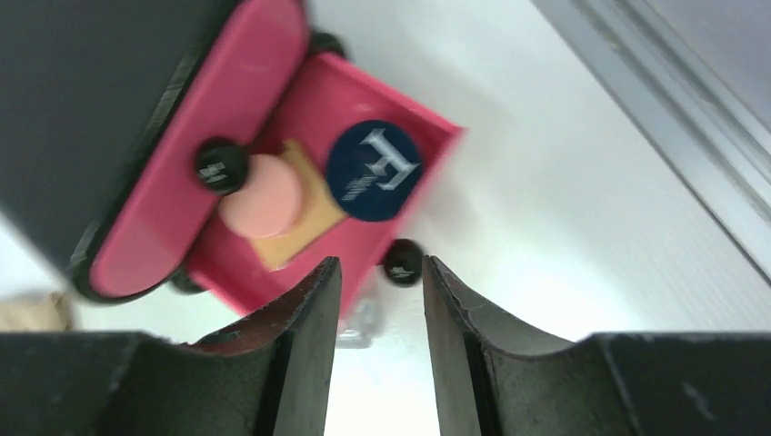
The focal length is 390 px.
- If the camera pans steadily, which direction, left or right, keeps the salmon-pink round puff at pixel (x=262, y=197) in view the longest?
- left
- To drag the salmon-pink round puff at pixel (x=262, y=197) toward the centre of the photo, which way should it be pulled, left or right?
- right
